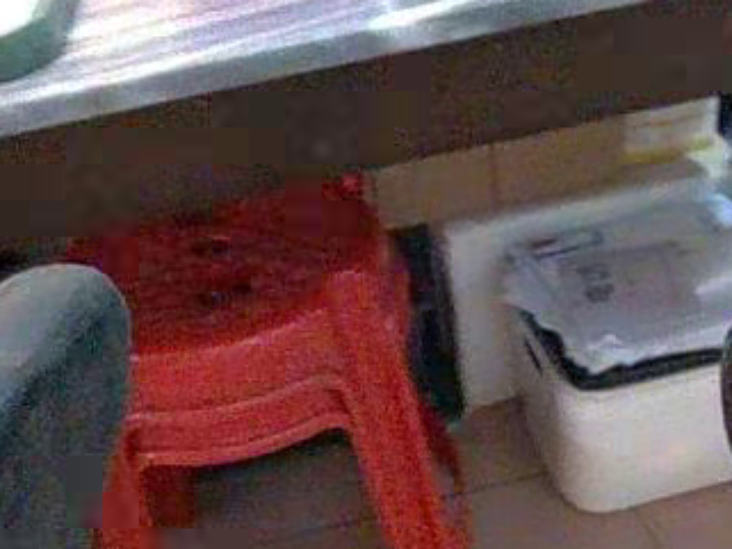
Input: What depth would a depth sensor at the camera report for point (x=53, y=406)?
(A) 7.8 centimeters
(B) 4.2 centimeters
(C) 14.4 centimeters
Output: A
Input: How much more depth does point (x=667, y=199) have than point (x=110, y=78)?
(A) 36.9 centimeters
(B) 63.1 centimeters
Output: B
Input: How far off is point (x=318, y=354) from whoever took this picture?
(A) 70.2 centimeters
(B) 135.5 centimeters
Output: A
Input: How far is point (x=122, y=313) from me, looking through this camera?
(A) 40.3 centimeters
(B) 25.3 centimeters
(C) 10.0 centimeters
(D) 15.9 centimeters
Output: C
